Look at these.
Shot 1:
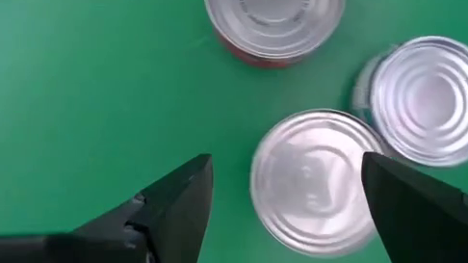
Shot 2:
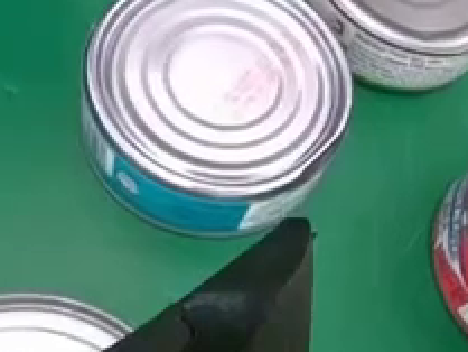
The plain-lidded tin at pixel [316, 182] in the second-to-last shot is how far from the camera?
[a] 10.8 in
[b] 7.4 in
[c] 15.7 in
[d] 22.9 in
[b] 7.4 in
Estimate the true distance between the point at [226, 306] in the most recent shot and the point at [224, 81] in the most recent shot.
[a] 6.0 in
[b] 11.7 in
[a] 6.0 in
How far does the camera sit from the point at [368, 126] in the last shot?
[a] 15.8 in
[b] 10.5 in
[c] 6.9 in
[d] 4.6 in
[b] 10.5 in
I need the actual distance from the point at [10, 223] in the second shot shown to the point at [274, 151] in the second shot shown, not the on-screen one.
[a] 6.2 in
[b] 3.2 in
[b] 3.2 in
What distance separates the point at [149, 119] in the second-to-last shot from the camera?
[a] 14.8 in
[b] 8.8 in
[b] 8.8 in
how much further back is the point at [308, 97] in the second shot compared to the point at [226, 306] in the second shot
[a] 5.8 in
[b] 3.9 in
[a] 5.8 in
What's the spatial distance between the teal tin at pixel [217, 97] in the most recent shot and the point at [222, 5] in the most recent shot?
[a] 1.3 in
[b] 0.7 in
[a] 1.3 in
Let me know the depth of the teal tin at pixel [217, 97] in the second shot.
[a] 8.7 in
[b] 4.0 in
[a] 8.7 in
